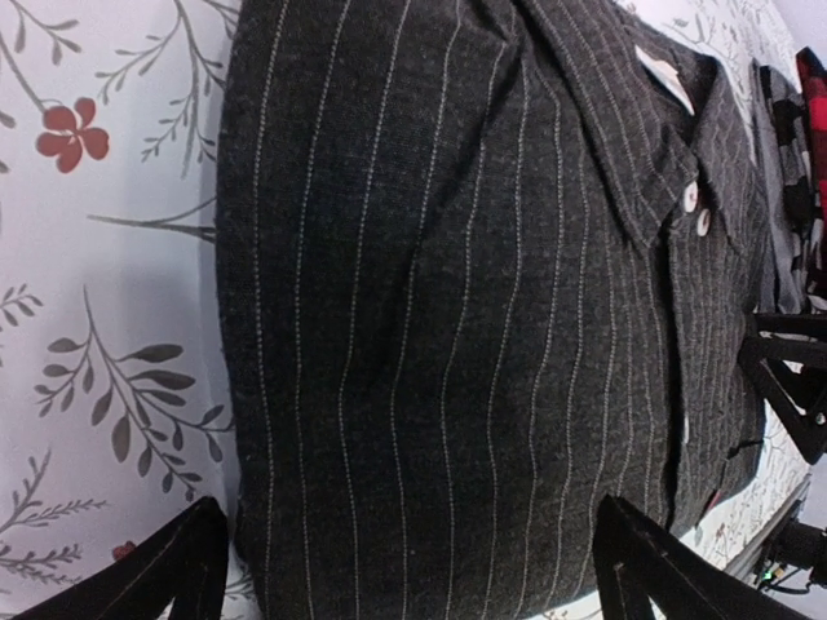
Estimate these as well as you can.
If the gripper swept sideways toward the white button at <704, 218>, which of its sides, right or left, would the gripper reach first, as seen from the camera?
left
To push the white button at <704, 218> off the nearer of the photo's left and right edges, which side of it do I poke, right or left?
left
